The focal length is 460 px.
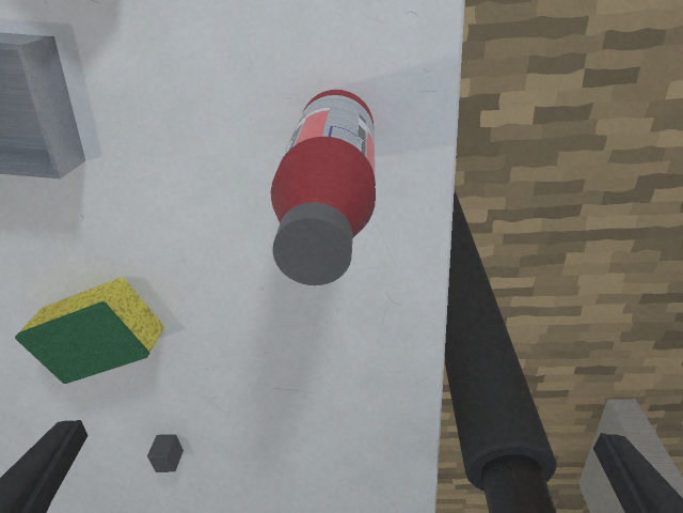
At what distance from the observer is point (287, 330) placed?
403 mm

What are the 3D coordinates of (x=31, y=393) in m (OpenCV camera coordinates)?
(-0.317, 0.140, 0.468)

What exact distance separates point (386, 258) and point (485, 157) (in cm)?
86.4

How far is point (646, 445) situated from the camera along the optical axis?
1.40 metres

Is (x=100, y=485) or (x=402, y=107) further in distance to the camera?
(x=100, y=485)

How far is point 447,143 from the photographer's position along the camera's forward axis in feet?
1.00

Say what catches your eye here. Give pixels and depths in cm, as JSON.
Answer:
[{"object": "block", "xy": [165, 453], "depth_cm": 47.2}, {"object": "sponge", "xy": [92, 331], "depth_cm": 36.2}, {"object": "bottle", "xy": [324, 188], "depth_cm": 18.5}]

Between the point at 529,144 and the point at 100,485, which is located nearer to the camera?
the point at 100,485

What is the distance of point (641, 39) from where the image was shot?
0.97 metres

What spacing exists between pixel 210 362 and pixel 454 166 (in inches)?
11.09

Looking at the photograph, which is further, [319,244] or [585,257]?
[585,257]

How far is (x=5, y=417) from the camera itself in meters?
0.49

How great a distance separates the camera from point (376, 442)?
1.581 feet

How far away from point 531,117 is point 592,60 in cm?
16.0

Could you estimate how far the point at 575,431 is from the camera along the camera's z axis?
5.429 ft

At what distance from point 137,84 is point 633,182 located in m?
1.20

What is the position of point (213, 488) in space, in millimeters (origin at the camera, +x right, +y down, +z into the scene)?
(-152, 276, 545)

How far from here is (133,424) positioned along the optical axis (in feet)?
1.60
